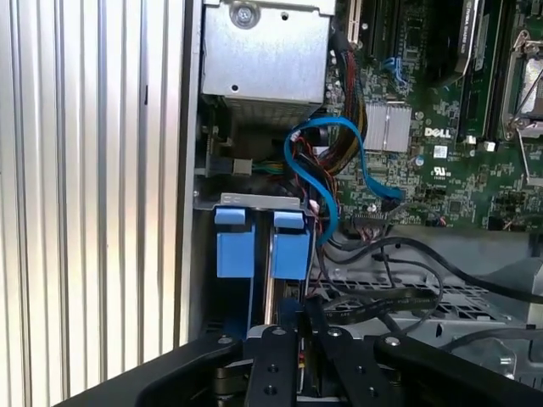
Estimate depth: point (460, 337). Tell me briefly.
That's 0.262 m.
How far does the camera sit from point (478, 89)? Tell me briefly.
0.307 m from the camera.
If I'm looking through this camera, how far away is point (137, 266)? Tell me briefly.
Looks like 0.335 m.
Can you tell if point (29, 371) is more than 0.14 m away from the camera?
Yes
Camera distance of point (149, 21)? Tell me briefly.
0.313 m from the camera.
